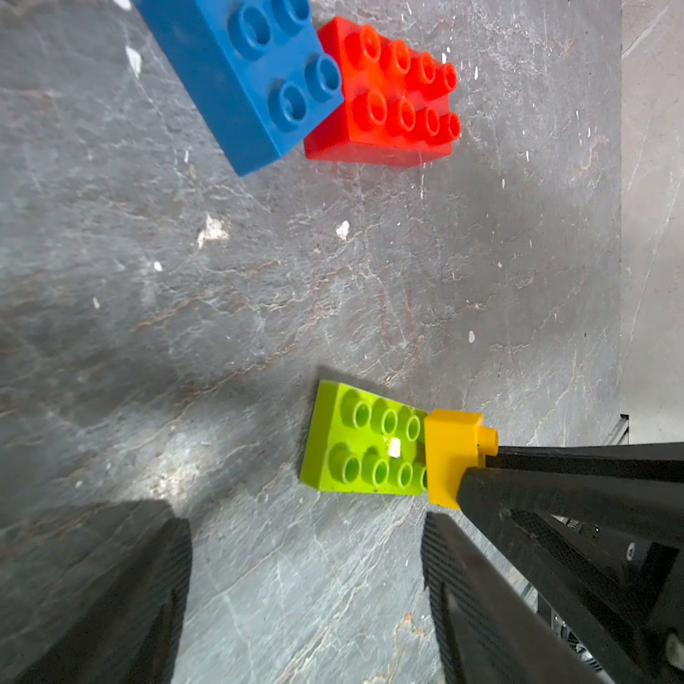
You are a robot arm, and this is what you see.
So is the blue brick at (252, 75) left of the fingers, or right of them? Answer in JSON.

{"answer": "left"}

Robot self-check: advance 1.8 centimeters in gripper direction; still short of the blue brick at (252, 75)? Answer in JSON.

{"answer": true}

